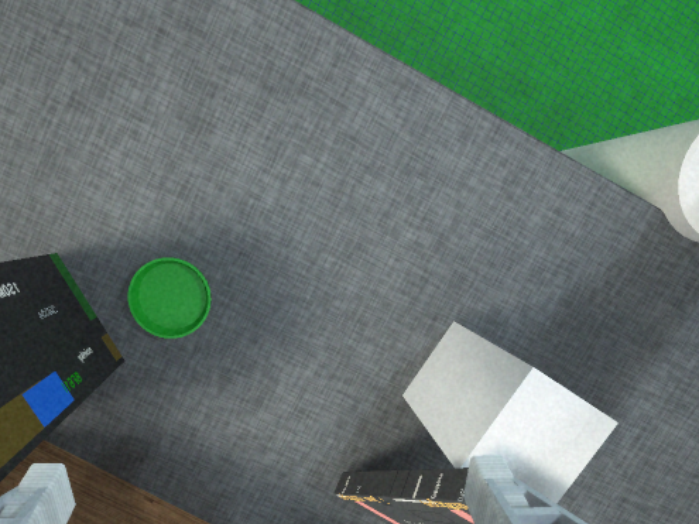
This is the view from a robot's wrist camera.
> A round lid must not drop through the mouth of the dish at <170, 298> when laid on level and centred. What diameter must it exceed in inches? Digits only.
2
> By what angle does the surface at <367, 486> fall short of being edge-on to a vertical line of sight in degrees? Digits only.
0
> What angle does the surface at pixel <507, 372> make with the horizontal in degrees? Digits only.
90
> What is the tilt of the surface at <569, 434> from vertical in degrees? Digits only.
90
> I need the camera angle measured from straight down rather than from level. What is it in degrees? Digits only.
10
